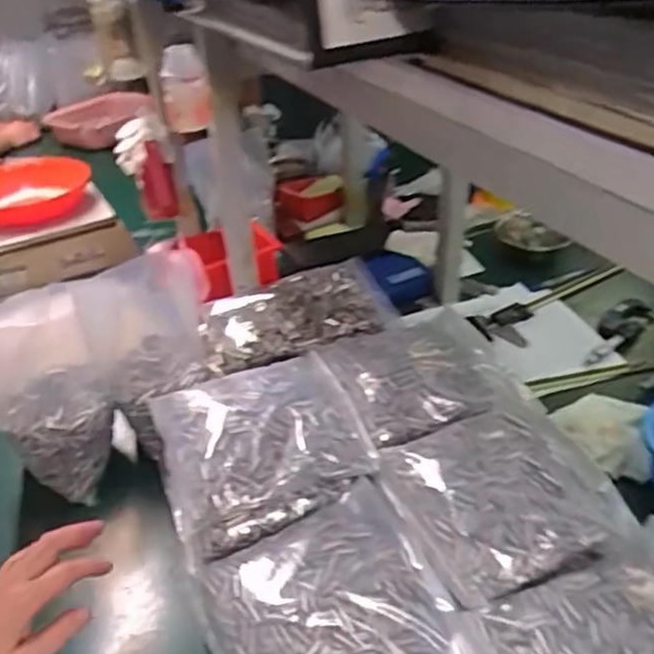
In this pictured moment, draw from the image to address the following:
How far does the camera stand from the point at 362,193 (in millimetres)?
1247

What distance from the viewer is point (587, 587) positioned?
1.653 feet

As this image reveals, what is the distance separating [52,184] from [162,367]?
1.654 ft

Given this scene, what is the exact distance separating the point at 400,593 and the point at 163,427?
11.09 inches

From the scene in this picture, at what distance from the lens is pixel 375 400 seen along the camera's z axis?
2.154 ft

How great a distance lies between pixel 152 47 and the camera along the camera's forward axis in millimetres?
744

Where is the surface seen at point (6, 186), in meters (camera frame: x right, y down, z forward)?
(-0.518, -0.227, 1.051)

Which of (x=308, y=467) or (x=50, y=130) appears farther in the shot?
(x=50, y=130)

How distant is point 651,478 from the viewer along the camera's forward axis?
2.417 feet

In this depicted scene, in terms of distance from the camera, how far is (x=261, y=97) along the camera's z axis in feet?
5.276

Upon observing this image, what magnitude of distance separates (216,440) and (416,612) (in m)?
0.229

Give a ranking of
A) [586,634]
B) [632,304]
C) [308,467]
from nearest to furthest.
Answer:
[586,634] → [308,467] → [632,304]

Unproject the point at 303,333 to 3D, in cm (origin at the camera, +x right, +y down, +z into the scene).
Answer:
(-2.7, 0.7, 76.2)

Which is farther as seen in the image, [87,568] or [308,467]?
[308,467]

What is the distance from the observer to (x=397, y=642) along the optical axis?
52.0 centimetres

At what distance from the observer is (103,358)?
75.5cm

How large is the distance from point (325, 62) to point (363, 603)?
40.7 centimetres

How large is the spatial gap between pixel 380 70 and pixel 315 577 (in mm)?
395

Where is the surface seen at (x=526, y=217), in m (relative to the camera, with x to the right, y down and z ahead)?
(0.353, -0.193, 1.157)

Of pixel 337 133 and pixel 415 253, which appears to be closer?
pixel 415 253

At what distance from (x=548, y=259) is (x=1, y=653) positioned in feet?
3.089

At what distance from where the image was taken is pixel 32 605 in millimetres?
456

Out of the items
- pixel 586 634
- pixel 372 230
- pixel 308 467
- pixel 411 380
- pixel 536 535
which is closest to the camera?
pixel 586 634
